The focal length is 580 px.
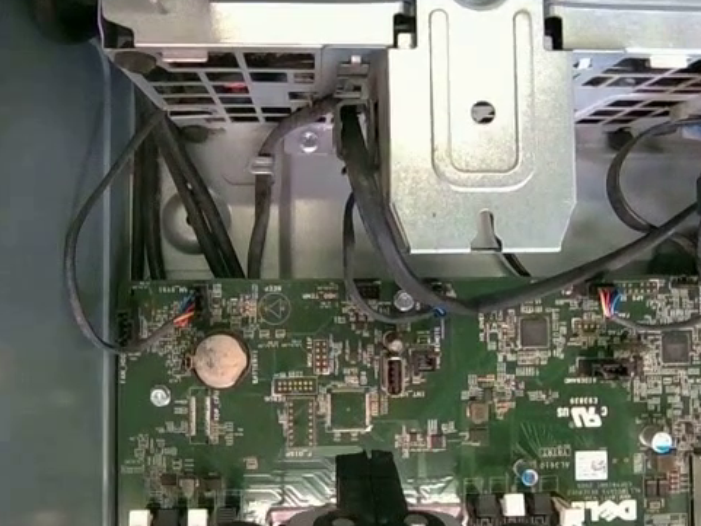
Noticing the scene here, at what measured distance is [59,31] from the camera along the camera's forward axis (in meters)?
0.16

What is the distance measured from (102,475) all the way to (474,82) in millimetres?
187

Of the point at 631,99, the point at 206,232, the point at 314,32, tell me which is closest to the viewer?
the point at 314,32

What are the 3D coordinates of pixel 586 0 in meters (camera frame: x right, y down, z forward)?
(0.062, -0.069, 0.149)

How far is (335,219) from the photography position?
240 mm

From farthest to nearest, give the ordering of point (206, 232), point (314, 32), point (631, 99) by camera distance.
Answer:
point (206, 232), point (631, 99), point (314, 32)

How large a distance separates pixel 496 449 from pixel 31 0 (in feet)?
0.72

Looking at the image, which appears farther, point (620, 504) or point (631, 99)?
point (620, 504)

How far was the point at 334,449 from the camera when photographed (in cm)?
22.6

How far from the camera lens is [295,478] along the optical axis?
22.5cm

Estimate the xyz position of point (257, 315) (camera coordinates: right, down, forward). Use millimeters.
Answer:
(-36, 20, 224)

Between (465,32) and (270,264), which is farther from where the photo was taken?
(270,264)

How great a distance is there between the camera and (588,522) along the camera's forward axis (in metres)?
0.23

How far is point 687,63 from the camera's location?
15.8 cm

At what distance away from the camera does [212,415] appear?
223 mm

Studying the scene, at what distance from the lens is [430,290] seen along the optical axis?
0.18m

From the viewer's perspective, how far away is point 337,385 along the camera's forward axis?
227 millimetres

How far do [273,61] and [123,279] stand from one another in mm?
113

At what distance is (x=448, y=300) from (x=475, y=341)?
4.6cm

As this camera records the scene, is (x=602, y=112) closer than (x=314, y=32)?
No

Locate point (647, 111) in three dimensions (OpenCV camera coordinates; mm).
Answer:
(112, -57, 218)

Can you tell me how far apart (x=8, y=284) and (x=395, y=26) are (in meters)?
0.12

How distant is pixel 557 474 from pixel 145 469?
16.1 centimetres
